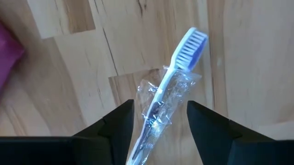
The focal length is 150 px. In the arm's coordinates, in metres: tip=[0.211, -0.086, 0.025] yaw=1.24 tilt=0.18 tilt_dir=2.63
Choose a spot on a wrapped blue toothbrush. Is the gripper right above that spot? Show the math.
Wrapped blue toothbrush: at (171, 87)
Spot straight below the gripper: (158, 100)
Offset right in the picture ≈ 0.012 m
Offset up in the picture ≈ 0.012 m
Picture right, in the arm's axes = (cos(yaw), sin(yaw)) = (cos(1.24), sin(1.24)) = (0.325, 0.946)
Picture up, in the arm's axes = (-sin(yaw), cos(yaw)) = (-0.946, 0.325)
Move = offset right × picture right + offset up × picture up = 0.012 × (0.325, 0.946) + 0.012 × (-0.946, 0.325) = (-0.007, 0.015) m
Goal = tip + move = (0.211, -0.086) + (-0.007, 0.015) = (0.204, -0.071) m
Distance to move = √((-0.007)² + 0.015²) = 0.017 m
Lined up (within 0.02 m)? 0.017 < 0.02, so yes
